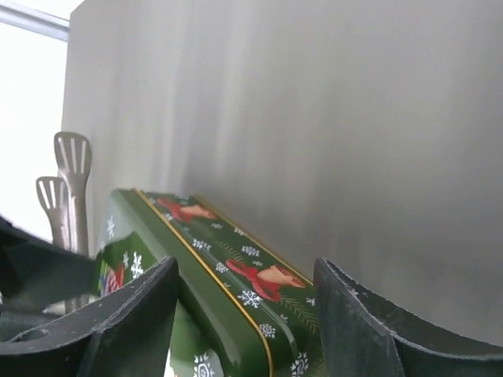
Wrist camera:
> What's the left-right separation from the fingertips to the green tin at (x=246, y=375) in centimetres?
right: 0.1 cm
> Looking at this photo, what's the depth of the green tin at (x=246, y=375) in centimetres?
~11.0 cm
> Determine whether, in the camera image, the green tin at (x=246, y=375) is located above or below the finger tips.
below
